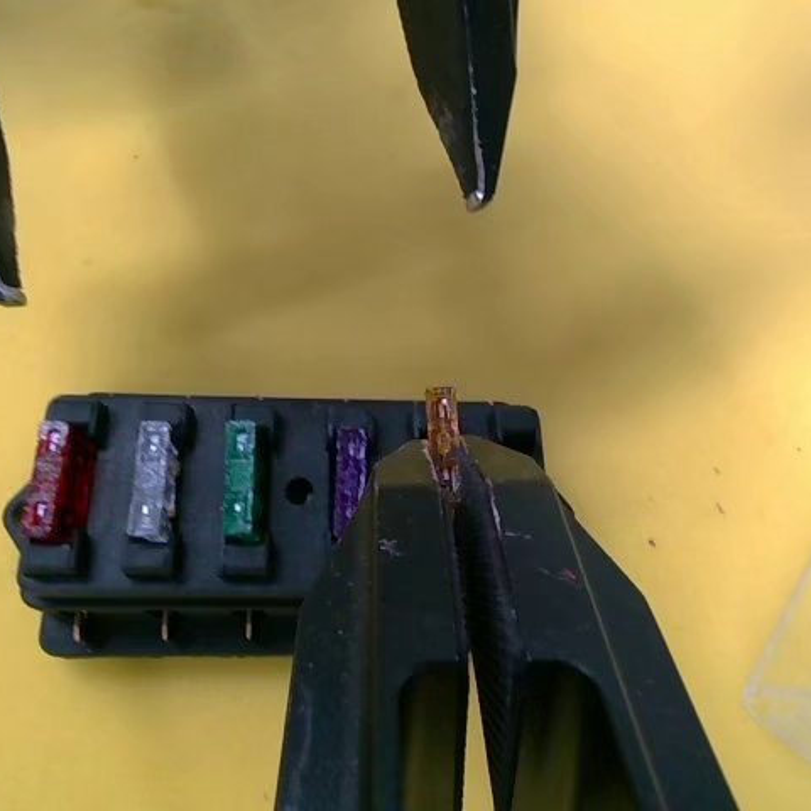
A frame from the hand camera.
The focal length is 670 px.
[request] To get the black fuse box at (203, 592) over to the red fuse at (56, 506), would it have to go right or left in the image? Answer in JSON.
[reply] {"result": "left"}
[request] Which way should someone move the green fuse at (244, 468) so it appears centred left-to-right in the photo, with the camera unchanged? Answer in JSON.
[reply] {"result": "right"}
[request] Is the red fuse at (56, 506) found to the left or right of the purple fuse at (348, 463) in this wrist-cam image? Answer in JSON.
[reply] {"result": "left"}
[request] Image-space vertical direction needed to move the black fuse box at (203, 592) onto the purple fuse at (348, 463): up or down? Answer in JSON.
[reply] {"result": "up"}
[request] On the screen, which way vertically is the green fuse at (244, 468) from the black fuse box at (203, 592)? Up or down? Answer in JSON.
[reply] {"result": "up"}
